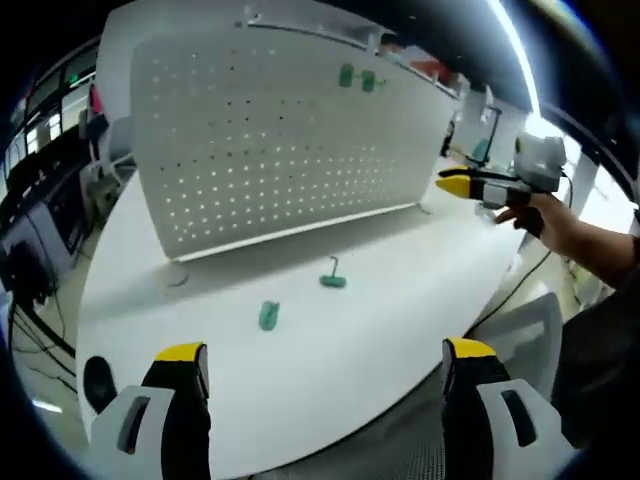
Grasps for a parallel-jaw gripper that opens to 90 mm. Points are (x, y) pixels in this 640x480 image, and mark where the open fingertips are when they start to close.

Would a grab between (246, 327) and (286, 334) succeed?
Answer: No

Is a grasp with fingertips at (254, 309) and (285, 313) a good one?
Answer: Yes

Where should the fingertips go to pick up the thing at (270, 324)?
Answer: [[248, 308], [289, 320]]

